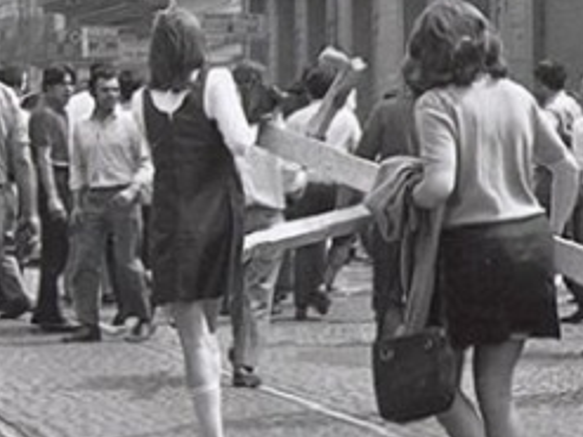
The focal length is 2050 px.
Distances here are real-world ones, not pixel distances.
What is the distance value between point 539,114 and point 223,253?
5.52 ft

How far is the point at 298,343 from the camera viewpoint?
13.3m

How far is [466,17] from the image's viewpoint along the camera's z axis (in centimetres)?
632

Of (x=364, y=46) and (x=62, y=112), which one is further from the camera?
(x=364, y=46)

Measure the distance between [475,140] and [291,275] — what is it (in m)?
9.85

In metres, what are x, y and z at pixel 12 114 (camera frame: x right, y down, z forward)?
(-1.37, -0.51, 10.11)

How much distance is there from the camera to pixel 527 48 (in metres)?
27.1

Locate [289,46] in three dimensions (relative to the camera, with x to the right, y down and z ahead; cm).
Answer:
(-4, -322, 3827)

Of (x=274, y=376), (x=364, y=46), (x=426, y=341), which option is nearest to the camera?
(x=426, y=341)

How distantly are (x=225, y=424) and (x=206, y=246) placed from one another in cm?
200

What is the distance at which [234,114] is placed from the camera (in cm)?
779

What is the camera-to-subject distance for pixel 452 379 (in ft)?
20.1

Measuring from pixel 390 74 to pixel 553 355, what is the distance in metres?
19.8

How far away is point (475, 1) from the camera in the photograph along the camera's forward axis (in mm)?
28698

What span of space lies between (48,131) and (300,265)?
2.06 meters

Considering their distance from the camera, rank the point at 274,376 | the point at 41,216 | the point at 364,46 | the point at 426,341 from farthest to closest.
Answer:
1. the point at 364,46
2. the point at 41,216
3. the point at 274,376
4. the point at 426,341

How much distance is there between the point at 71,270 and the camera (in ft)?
44.8

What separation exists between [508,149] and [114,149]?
7133 mm

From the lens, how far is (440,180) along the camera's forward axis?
6167 millimetres

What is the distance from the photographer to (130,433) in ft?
30.3

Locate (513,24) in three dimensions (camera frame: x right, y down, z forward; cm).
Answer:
(299, -260, 2746)

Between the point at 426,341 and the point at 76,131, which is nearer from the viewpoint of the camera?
the point at 426,341

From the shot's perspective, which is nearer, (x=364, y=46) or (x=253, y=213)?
(x=253, y=213)
